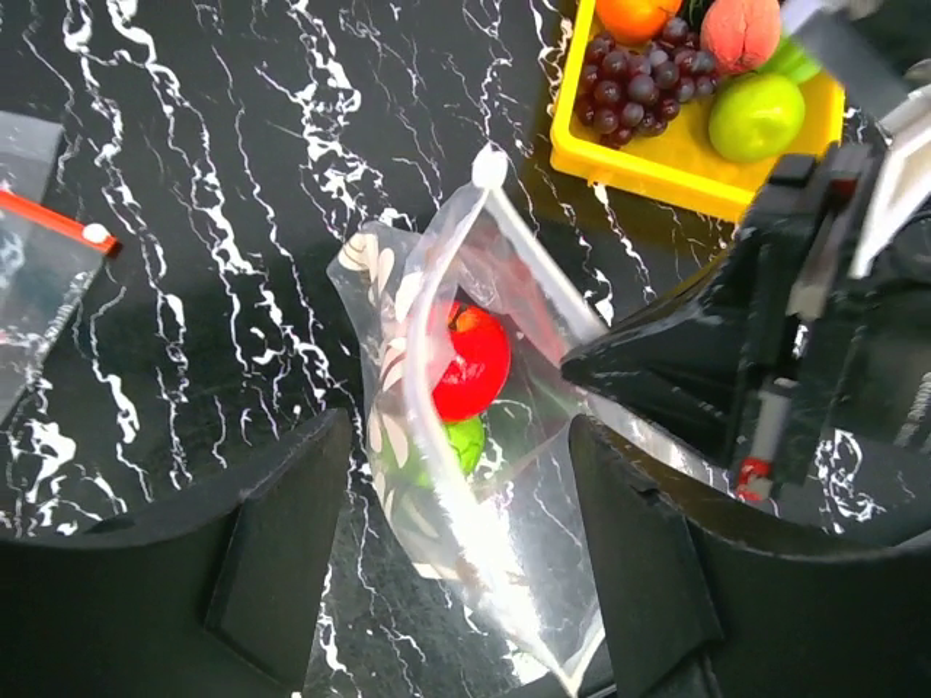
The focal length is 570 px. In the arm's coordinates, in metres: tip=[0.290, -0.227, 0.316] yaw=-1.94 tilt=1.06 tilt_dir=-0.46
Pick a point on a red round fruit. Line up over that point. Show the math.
Red round fruit: pixel (473, 378)
Going straight down, the gripper lands at: (441, 434)
Error right in the image ≈ 0.038 m
Error up in the image ≈ 0.040 m
Image right, in the arm's axes = (cos(yaw), sin(yaw)) = (cos(-1.94), sin(-1.94)) = (-0.361, -0.933)
Image up, in the arm's axes = (-sin(yaw), cos(yaw)) = (0.933, -0.361)
Move = error right × image right + error up × image up = 0.038 × (-0.361, -0.933) + 0.040 × (0.933, -0.361) = (0.024, -0.050) m
Target = tip + move = (0.290, -0.227) + (0.024, -0.050) = (0.314, -0.277) m
Distance to move = √(0.024² + (-0.050)²) = 0.055 m
Lined up before moving (within 0.02 m)? 0.055 ≥ 0.02, so no
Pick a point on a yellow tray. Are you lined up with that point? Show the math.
Yellow tray: pixel (703, 189)
Going straight down, the gripper lands at: (441, 434)
Error right in the image ≈ 0.231 m
Error up in the image ≈ 0.206 m
Image right, in the arm's axes = (cos(yaw), sin(yaw)) = (cos(-1.94), sin(-1.94)) = (-0.361, -0.933)
Image up, in the arm's axes = (-sin(yaw), cos(yaw)) = (0.933, -0.361)
Move = error right × image right + error up × image up = 0.231 × (-0.361, -0.933) + 0.206 × (0.933, -0.361) = (0.109, -0.290) m
Target = tip + move = (0.290, -0.227) + (0.109, -0.290) = (0.399, -0.517) m
Distance to move = √(0.109² + (-0.290)²) = 0.310 m
Lined up (within 0.02 m)? 0.310 ≥ 0.02, so no
